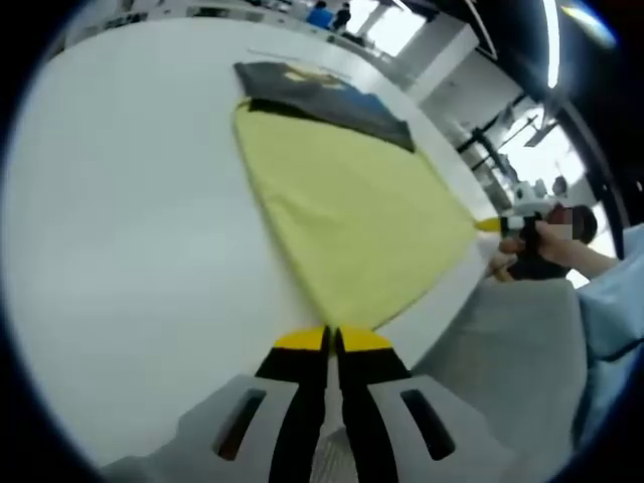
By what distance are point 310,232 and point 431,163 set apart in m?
0.34

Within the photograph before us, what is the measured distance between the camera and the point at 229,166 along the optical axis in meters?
0.15

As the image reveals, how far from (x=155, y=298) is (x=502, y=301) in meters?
0.38

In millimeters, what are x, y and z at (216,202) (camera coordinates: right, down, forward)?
(-78, -23, 131)

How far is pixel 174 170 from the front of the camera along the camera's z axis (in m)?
0.12

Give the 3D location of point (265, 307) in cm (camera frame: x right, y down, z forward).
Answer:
(-3.9, 4.2, 11.8)

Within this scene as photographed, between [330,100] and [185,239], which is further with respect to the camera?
[330,100]

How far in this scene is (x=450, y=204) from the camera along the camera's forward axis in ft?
1.11

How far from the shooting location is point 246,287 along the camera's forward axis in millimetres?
118

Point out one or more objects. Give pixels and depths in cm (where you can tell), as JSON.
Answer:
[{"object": "white table", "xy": [132, 222]}, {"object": "yellow garment", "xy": [342, 211], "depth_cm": 18.2}]

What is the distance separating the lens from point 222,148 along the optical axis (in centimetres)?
15.4

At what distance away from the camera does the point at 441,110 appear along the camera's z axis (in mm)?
3556

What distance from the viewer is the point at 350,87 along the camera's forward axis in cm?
39.6

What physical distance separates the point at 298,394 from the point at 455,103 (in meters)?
5.05

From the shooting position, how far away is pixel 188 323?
9.0 centimetres

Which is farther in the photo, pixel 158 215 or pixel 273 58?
pixel 273 58

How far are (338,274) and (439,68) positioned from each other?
4702mm

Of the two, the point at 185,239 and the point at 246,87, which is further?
the point at 246,87
